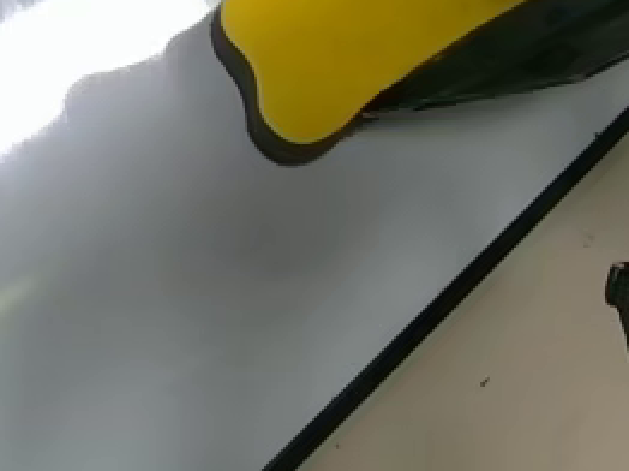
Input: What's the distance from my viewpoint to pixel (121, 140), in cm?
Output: 17.0
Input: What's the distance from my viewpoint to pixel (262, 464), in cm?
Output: 17.3
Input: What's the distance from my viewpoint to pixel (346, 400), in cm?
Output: 18.3
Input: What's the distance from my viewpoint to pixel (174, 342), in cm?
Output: 16.9
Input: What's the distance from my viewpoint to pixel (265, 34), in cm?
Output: 16.8
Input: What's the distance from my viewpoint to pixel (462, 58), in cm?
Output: 16.9
